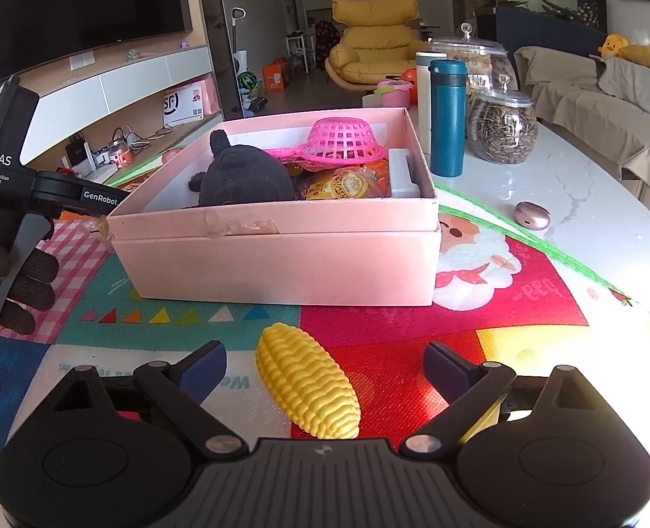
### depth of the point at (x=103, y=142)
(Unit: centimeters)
Roughly 148.6 centimeters.

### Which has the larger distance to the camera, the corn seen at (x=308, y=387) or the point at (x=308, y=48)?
The point at (x=308, y=48).

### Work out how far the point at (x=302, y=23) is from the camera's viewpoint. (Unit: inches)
Roughly 195.7 inches.

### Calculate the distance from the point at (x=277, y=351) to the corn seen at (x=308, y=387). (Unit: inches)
Roughly 0.8 inches.

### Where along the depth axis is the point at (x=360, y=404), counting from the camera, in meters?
Roughly 0.144 meters.

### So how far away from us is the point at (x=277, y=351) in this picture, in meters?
Roughly 0.125 meters.

